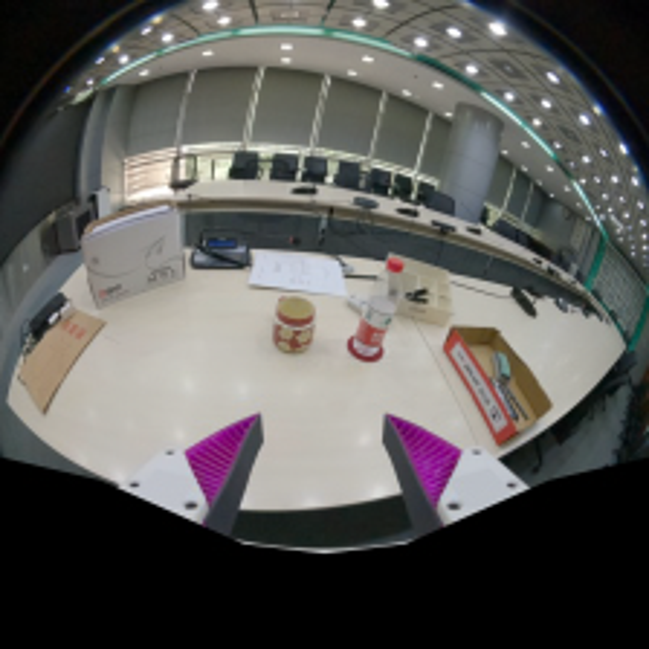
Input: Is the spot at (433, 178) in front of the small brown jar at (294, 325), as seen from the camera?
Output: No
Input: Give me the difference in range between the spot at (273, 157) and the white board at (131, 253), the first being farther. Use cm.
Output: 329.4 centimeters
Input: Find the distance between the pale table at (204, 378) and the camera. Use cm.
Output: 44.1 centimeters
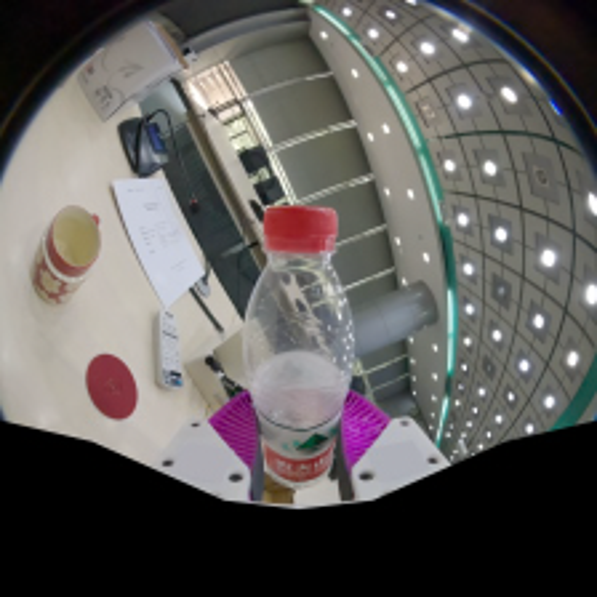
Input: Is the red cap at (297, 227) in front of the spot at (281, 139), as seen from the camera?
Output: Yes
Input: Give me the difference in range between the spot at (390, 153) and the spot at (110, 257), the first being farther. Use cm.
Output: 303.3 centimeters
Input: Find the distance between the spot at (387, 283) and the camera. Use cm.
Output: 641.9 centimeters
